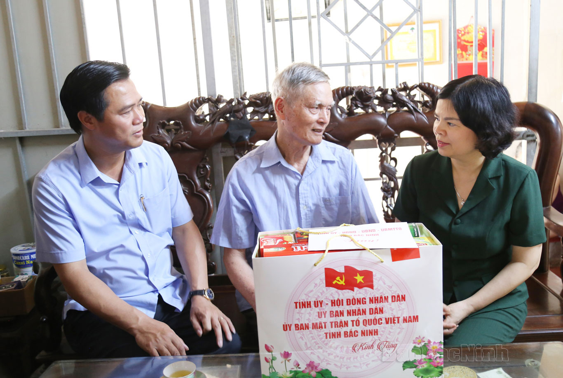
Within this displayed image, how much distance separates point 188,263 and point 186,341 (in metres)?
0.30

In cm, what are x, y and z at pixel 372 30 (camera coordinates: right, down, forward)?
(87, -152, 409)

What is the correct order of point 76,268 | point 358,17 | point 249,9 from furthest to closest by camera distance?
point 358,17 > point 249,9 > point 76,268

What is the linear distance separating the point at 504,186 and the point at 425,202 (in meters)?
0.25

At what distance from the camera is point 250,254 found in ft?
5.42

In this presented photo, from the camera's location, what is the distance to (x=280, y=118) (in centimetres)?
158

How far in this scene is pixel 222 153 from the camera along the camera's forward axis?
2111 mm

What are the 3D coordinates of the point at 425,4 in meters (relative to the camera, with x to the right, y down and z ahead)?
(1.37, -1.76, 4.08)

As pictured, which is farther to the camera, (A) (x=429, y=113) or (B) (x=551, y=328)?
(A) (x=429, y=113)

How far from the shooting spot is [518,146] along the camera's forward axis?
8.63 ft

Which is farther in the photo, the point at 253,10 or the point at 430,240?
the point at 253,10

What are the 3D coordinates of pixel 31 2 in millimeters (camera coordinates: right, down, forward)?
(-1236, -921, 2111)

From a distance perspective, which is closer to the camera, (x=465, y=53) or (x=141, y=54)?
(x=141, y=54)

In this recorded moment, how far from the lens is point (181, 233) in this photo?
1.71 meters

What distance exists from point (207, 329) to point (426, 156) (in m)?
1.00

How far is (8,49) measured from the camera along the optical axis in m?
2.15

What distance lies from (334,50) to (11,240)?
113 inches

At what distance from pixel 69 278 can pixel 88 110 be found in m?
0.56

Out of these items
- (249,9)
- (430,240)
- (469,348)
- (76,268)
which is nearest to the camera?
(430,240)

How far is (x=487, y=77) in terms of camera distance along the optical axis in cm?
140

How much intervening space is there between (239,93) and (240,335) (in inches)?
45.6

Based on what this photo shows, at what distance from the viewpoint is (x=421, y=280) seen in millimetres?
825

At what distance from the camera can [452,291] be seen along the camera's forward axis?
57.1 inches
